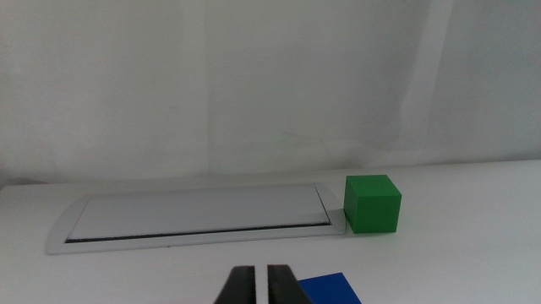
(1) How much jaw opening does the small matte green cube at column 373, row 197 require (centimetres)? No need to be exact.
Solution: Around 6 cm, I'd say.
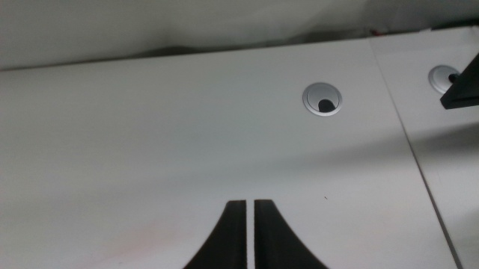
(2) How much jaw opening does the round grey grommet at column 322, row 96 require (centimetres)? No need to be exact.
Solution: Around 6 cm, I'd say.
